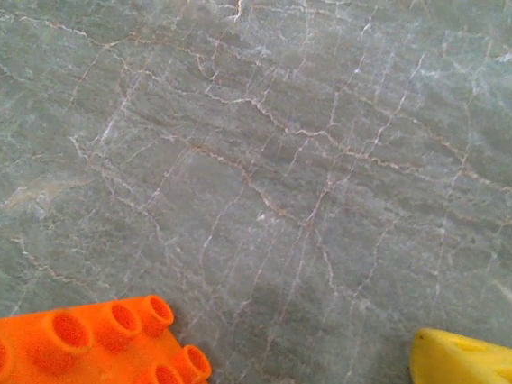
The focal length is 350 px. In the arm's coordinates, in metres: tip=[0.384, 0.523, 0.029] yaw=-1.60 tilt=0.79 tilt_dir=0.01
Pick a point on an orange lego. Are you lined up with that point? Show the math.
Orange lego: pixel (98, 367)
Where the gripper would land if it went straight down: (261, 345)
Error right in the picture ≈ -0.029 m
Error up in the picture ≈ -0.004 m
Picture right, in the arm's axes = (cos(yaw), sin(yaw)) = (cos(-1.60), sin(-1.60)) = (-0.029, -1.000)
Picture up, in the arm's axes = (-sin(yaw), cos(yaw)) = (1.000, -0.029)
Move = error right × picture right + error up × picture up = -0.029 × (-0.029, -1.000) + (-0.004) × (1.000, -0.029) = (-0.003, 0.029) m
Target = tip + move = (0.384, 0.523) + (-0.003, 0.029) = (0.381, 0.552) m
Distance to move = √((-0.003)² + 0.029²) = 0.029 m
Lined up (within 0.02 m)? 0.029 ≥ 0.02, so no
